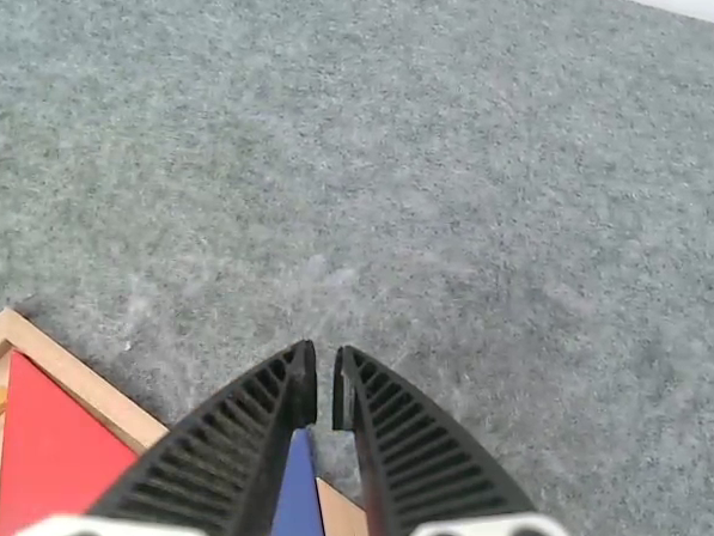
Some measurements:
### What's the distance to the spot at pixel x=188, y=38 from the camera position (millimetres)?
The camera is 278 mm from the spot at pixel x=188, y=38.

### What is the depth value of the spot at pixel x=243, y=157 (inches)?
It's 10.1 in away.

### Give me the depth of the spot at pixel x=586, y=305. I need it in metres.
Approximately 0.259 m.

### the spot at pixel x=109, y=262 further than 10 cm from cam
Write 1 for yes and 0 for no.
1

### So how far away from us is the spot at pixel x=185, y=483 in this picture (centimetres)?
Roughly 8.6 cm.

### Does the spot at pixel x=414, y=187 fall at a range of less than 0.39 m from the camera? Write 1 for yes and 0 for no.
1

